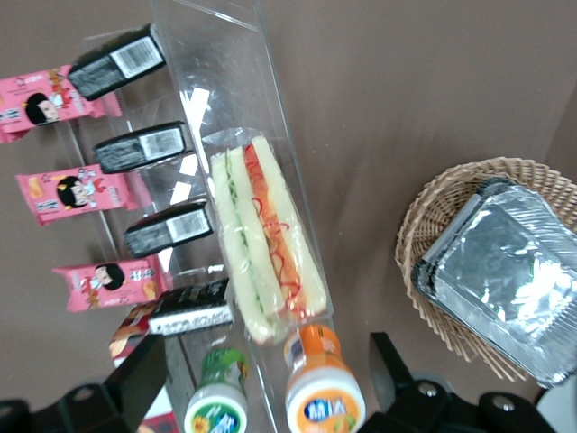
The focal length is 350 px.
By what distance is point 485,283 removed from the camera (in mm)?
419

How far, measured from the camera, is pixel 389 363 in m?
0.11

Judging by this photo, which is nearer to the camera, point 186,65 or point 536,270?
point 186,65

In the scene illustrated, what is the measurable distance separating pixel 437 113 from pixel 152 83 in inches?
13.44

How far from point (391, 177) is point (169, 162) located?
26.9 cm

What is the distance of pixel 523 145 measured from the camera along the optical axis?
0.44 meters

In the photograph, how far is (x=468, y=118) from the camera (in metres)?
0.43

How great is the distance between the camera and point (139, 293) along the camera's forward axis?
38.2 centimetres

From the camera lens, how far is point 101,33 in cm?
38.4

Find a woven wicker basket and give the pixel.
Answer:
[433,212]

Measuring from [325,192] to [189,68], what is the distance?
0.23 m

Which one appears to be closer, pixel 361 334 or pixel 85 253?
pixel 85 253

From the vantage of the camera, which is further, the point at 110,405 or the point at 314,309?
the point at 314,309

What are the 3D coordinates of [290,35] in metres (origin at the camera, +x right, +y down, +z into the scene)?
(-0.002, -0.209, 0.397)

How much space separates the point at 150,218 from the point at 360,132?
0.26 metres

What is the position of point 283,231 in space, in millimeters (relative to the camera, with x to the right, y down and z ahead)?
(-6, 9, 222)

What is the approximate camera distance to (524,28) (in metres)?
0.41

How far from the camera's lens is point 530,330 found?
0.43m
